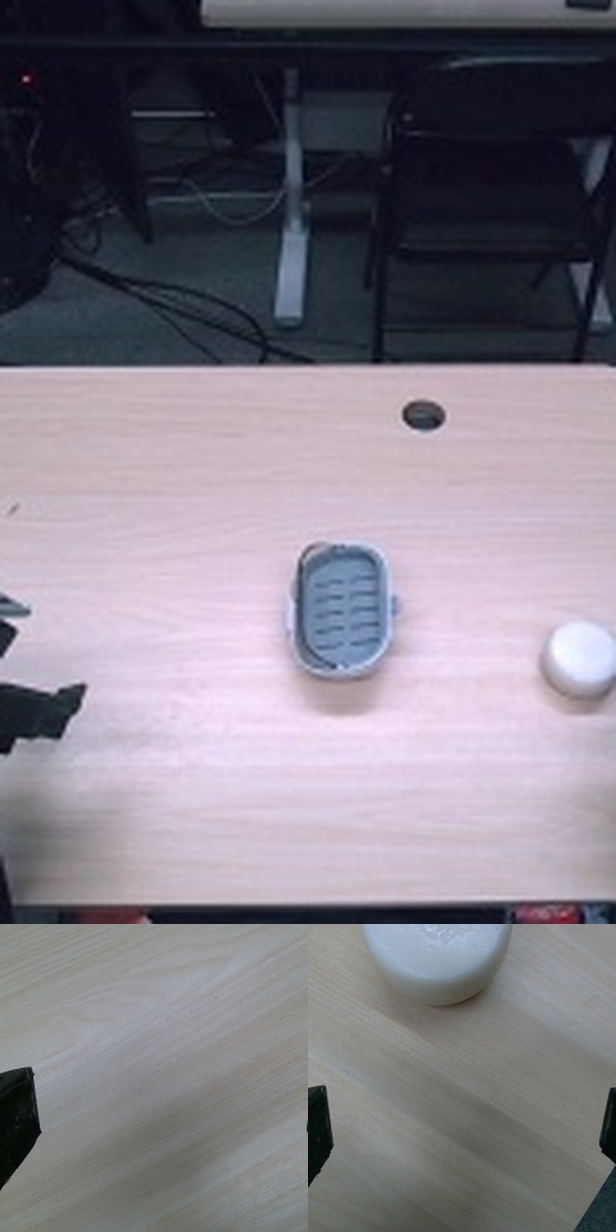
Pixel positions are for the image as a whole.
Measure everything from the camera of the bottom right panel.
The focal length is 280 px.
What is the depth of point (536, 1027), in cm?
14.6
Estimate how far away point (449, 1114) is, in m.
0.149
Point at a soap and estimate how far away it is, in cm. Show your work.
Location: (438, 957)
Edge pixels: (377, 965), (499, 965)
Size in the image = 499 - 377 = 122 px
Real size ≈ 5.2 cm
Depth = focal length · real size / size in the image = 280 · 5.2 / 122 = 11.9 cm
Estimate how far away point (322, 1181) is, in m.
0.151
